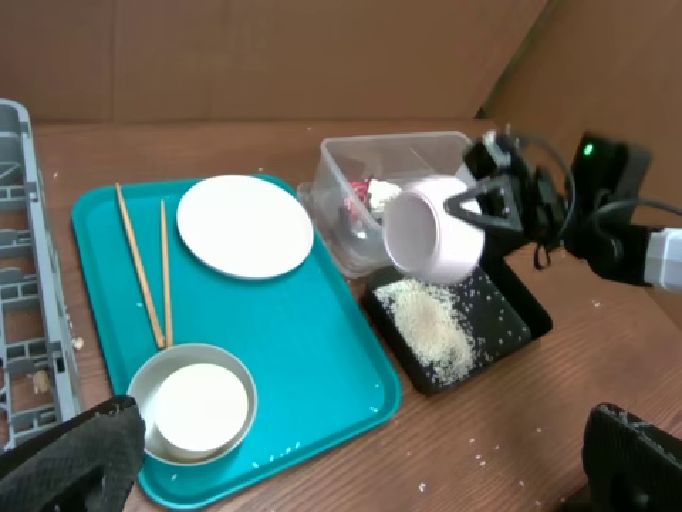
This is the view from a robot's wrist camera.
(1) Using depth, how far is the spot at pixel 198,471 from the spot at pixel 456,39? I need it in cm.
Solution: 85.0cm
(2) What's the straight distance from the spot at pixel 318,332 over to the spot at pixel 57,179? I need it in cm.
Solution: 39.5cm
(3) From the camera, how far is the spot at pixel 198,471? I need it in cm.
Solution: 45.3cm
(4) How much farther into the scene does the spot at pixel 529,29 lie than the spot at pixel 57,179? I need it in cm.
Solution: 34.5cm
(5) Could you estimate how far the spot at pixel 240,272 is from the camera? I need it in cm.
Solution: 60.2cm
